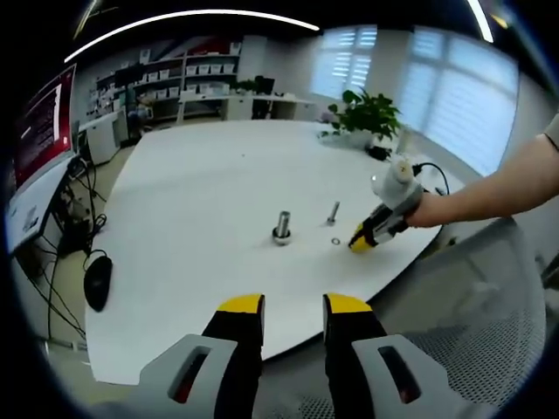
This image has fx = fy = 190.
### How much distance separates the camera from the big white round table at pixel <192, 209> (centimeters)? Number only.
38.7

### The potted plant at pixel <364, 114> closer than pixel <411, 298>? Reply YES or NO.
NO

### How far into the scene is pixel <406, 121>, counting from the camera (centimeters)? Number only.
213.0

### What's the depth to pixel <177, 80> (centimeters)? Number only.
357.0

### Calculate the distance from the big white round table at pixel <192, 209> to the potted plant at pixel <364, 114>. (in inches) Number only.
37.0

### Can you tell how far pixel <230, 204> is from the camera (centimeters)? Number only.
42.1

